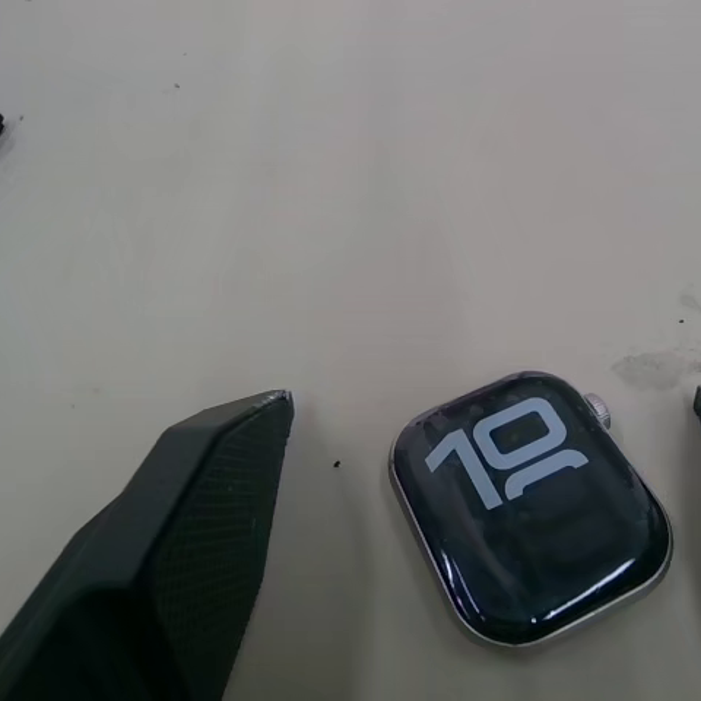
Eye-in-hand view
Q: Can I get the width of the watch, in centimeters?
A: 3.4 cm.
